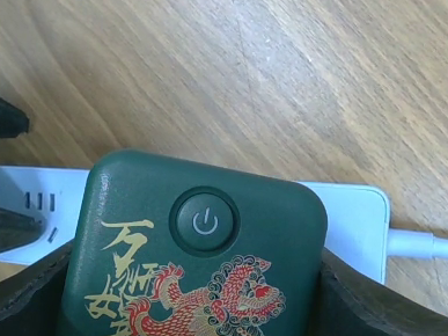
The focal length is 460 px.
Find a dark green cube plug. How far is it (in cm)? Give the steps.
Location: (196, 263)
Opposite edges: (69, 264), (308, 311)
Span in the image = √((308 - 69)² + (311 - 264)²) = 244 px
Physical span ≈ 5.5 cm
Depth = focal length × physical span / span in the image = 460 × 5.5 / 244 = 10.4 cm
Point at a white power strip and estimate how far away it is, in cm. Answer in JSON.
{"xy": [46, 194], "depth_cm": 20.1}
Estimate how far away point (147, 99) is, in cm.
21.5
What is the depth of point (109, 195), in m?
0.104
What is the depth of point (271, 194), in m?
0.106
